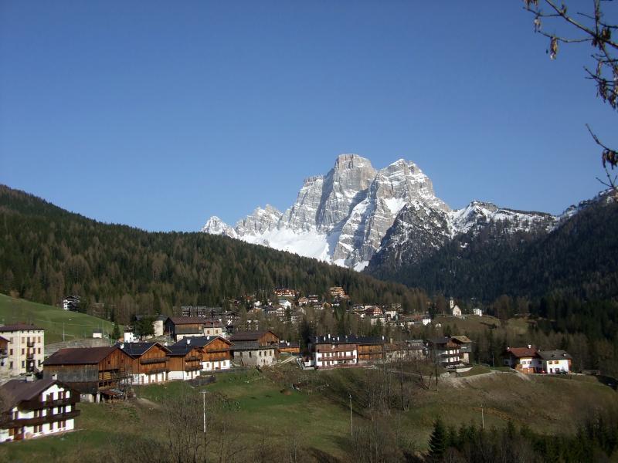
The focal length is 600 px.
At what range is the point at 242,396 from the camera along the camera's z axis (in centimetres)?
7788

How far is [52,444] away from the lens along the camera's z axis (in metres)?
47.7

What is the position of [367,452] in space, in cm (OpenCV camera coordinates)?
(526, 1997, 5425)

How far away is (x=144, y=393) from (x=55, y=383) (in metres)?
18.6

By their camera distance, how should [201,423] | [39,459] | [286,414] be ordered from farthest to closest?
[286,414]
[201,423]
[39,459]

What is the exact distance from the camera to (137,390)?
236 feet

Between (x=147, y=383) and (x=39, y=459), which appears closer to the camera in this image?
(x=39, y=459)

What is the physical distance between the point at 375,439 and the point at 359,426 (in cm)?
1336

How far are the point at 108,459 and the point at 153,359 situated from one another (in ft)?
122

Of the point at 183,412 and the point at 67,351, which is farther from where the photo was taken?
the point at 67,351

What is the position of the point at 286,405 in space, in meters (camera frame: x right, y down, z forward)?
(-2.79, 22.04, 76.06)

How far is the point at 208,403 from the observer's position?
212 ft

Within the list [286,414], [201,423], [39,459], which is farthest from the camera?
[286,414]

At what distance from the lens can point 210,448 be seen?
163 feet

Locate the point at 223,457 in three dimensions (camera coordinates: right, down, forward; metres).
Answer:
(-6.58, 17.41, 46.31)

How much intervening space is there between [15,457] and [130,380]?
31.6 metres

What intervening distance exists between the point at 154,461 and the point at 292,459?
1286 cm

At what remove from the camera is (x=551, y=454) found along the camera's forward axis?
5875 cm

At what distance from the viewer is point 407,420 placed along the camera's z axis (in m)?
77.7

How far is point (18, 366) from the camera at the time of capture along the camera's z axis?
7556 centimetres

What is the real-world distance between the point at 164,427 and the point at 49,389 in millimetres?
10653

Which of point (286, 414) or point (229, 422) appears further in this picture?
point (286, 414)

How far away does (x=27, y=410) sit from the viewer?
5106 cm
